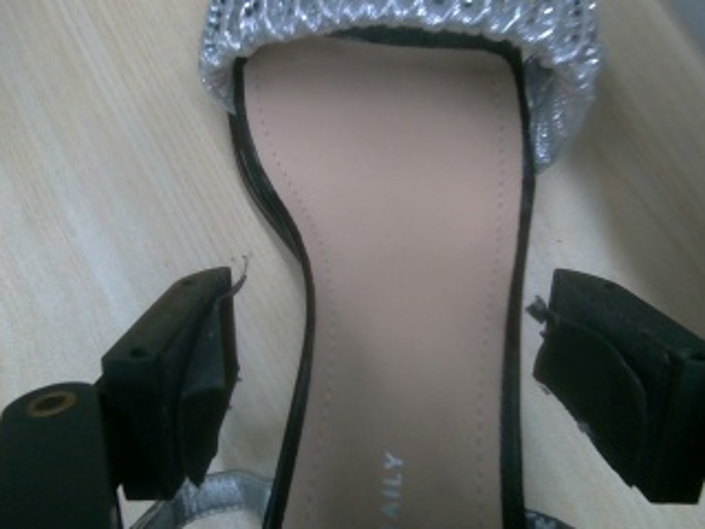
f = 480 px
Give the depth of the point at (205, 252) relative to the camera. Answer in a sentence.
The point at (205, 252) has a depth from the camera of 14.6 cm.
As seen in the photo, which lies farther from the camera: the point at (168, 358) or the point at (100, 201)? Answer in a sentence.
Comparing the point at (168, 358) with the point at (100, 201), the object at greater depth is the point at (100, 201).
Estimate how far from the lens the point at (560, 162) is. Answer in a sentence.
The picture puts the point at (560, 162) at a depth of 14.1 cm.
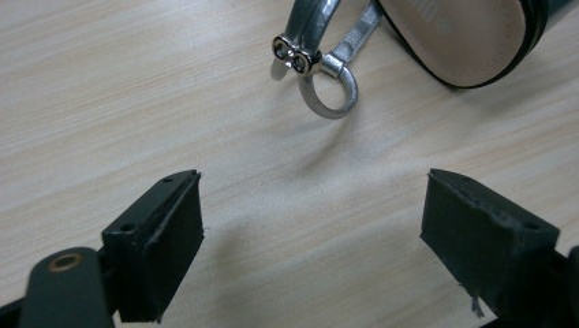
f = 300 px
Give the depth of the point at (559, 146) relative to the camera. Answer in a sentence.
The point at (559, 146) has a depth from the camera of 12.3 cm.
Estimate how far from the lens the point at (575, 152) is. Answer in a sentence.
The picture puts the point at (575, 152) at a depth of 12.1 cm.
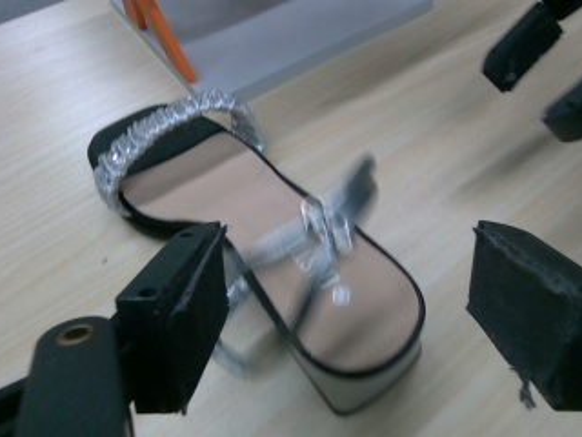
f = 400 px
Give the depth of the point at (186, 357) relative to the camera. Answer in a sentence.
The point at (186, 357) has a depth from the camera of 7.5 cm.
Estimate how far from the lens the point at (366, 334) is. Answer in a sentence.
The picture puts the point at (366, 334) at a depth of 15.4 cm.
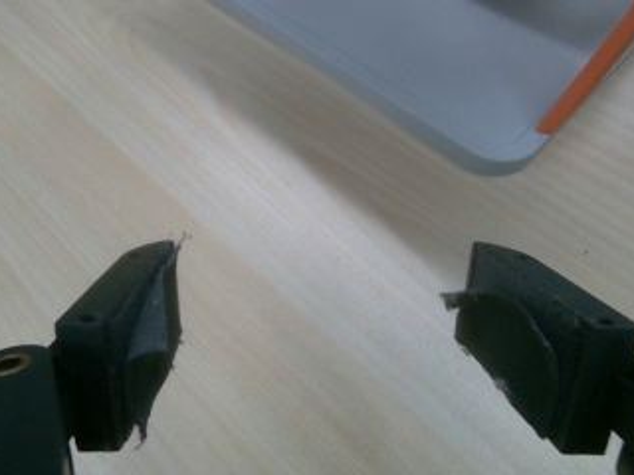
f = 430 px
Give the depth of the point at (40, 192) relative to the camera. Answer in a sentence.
The point at (40, 192) has a depth from the camera of 22.1 cm.
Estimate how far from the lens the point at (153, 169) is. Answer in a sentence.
The picture puts the point at (153, 169) at a depth of 22.3 cm.
